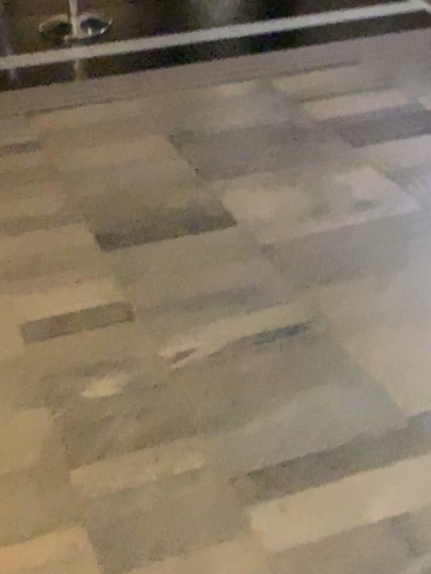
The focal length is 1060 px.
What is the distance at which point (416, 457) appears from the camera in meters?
2.34

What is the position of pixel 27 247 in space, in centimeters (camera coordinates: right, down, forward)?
(-58, -12, 331)

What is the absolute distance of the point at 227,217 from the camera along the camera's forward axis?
11.2 ft

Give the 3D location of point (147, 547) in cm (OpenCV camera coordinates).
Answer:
(-13, 51, 217)

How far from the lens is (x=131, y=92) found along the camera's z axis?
452cm

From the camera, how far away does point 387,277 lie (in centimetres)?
303

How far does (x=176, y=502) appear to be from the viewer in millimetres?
2276

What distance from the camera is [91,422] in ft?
8.31

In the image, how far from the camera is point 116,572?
2.11 m

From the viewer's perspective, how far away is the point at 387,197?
3491 mm

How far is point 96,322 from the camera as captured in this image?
291 cm

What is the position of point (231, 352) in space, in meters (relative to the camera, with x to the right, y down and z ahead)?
(0.04, 0.17, 2.75)
